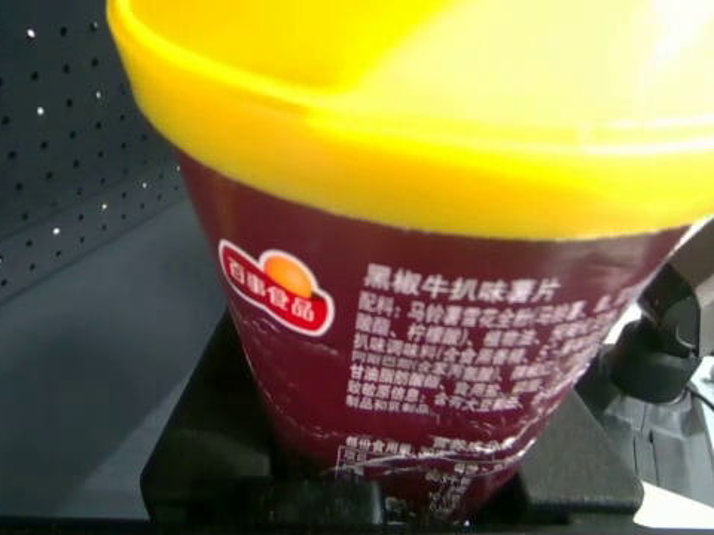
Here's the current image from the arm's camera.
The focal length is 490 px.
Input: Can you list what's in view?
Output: A maroon chip tub with a yellow lid, black gripper parts, a dark perforated panel on a grey surface, and some black equipment at the right.
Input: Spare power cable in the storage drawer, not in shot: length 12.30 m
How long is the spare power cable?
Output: The spare power cable is 12.30 m long.
Input: need distance the spot at 661,381 to the held chip can located at 444,342
Output: 52.5cm
Input: Which is nearest the camera out of the spot at 104,378 and the spot at 661,381?
Output: the spot at 104,378
Input: Which object, the spot at 420,488 or the spot at 31,149, has more distance to the camera?
Output: the spot at 31,149
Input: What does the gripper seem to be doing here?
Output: It seems to be grasping or holding a tub of potato chips.
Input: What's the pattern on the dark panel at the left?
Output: Rows of small round holes
Input: What is the distance between the camera and the held chip can located at 444,342?
Output: 4.7cm
